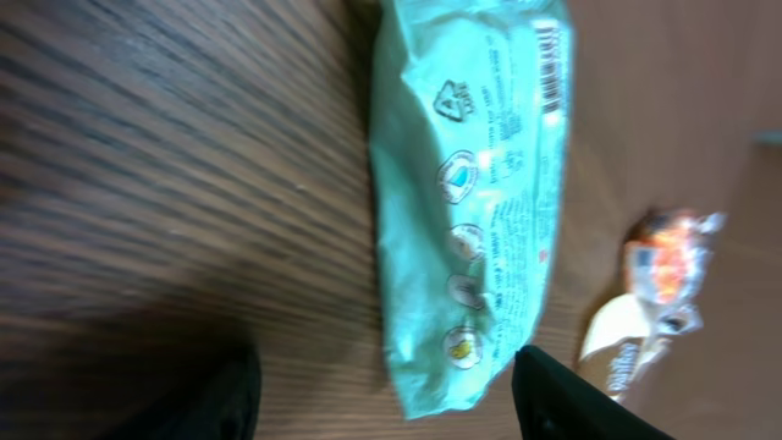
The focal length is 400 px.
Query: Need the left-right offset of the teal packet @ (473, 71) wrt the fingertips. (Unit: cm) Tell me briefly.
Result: Something like 2.0 cm to the right.
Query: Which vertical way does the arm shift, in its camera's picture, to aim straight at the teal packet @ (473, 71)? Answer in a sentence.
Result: Shift up, then it points at the teal packet @ (473, 71).
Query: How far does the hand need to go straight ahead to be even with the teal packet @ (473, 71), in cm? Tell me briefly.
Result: About 2.4 cm.
